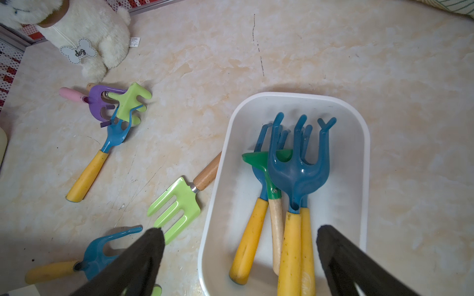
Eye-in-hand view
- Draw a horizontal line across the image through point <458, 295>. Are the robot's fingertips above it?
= yes
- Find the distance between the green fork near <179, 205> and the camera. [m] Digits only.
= 0.277
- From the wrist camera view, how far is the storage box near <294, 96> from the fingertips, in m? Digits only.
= 0.178
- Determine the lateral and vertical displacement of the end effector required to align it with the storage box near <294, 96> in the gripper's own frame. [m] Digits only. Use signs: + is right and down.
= 0.071, -0.045
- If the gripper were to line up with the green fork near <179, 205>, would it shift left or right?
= left
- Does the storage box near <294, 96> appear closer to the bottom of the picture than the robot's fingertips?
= no
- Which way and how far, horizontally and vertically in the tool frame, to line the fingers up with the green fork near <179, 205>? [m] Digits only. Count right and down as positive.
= -0.100, 0.119
